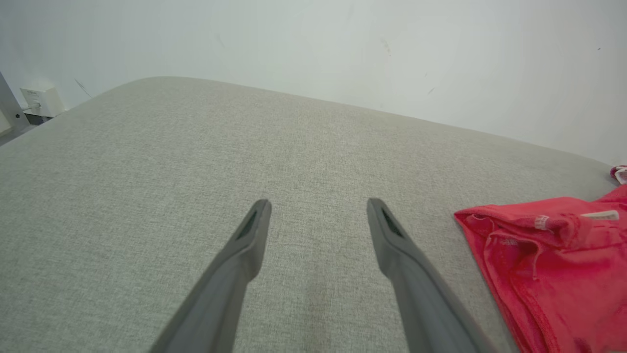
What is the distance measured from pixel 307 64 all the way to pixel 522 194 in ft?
1.773

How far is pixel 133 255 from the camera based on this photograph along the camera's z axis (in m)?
0.156

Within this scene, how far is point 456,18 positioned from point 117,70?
36.07 inches

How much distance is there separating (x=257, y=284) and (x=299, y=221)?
0.177 ft

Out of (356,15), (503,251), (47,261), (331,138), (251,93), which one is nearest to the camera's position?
(47,261)

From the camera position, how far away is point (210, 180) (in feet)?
0.687

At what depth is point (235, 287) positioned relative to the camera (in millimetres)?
69

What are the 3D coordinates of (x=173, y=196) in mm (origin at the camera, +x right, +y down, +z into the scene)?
(-111, 22, 191)

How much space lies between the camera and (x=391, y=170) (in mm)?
259

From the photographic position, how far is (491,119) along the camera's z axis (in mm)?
703

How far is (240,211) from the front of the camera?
190 mm

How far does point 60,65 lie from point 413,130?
984 millimetres

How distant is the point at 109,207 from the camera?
178 millimetres

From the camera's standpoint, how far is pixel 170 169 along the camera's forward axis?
0.702 ft

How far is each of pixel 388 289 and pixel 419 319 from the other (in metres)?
0.111

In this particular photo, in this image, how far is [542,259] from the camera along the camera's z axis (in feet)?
0.556

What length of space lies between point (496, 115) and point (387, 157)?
636 mm

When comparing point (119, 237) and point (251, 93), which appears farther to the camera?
point (251, 93)

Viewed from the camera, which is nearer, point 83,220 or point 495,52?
point 83,220

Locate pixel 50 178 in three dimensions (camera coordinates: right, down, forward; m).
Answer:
(-0.222, 0.008, 0.193)

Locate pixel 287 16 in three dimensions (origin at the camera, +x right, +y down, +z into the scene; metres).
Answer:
(-0.060, -0.360, 0.566)

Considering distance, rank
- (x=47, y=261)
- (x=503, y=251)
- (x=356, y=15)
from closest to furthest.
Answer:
(x=47, y=261) → (x=503, y=251) → (x=356, y=15)
